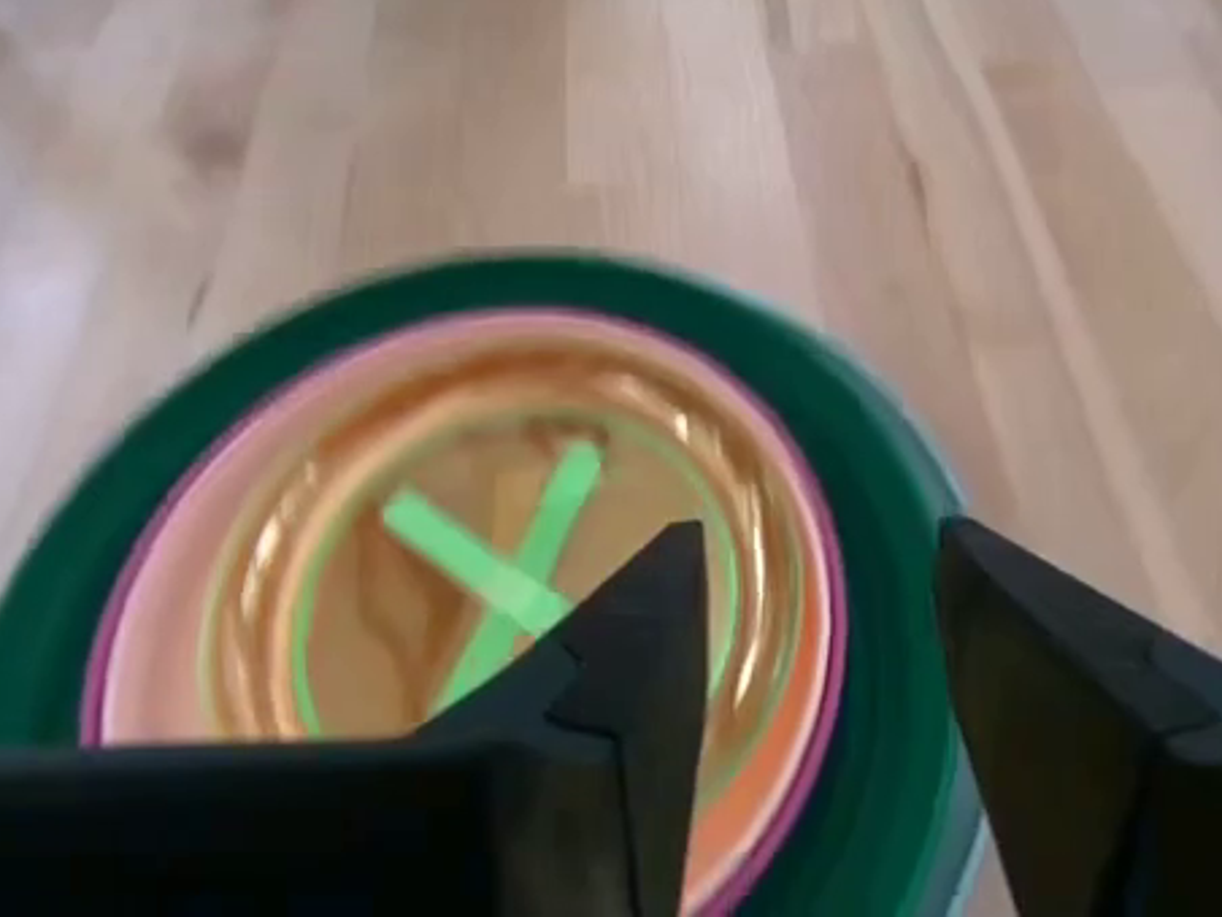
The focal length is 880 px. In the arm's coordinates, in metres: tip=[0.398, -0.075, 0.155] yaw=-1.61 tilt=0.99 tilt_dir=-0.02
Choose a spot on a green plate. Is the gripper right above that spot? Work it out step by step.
Green plate: pixel (871, 858)
Where the gripper would land: (795, 809)
Error right in the picture ≈ 0.017 m
Error up in the picture ≈ -0.010 m
Picture right, in the arm's axes = (cos(yaw), sin(yaw)) = (cos(-1.61), sin(-1.61)) = (-0.039, -0.999)
Picture up, in the arm's axes = (-sin(yaw), cos(yaw)) = (0.999, -0.039)
Move = error right × picture right + error up × picture up = 0.017 × (-0.039, -0.999) + (-0.010) × (0.999, -0.039) = (-0.011, -0.017) m
Target = tip + move = (0.398, -0.075) + (-0.011, -0.017) = (0.387, -0.092) m
Length of the move = √((-0.011)² + (-0.017)²) = 0.02025 m
Lined up (within 0.02 m)? 0.02025 ≥ 0.02, so no
